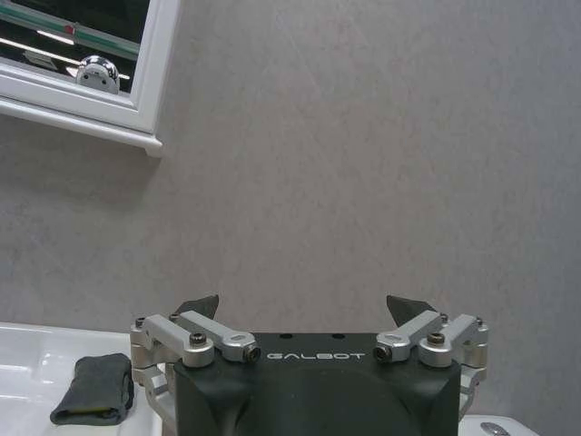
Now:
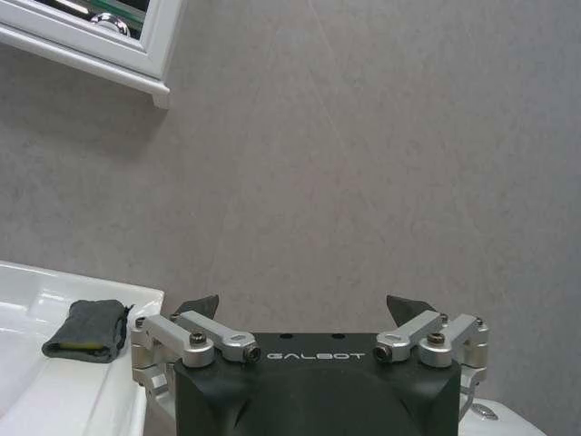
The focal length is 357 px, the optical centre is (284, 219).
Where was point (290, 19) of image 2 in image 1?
[275, 59]
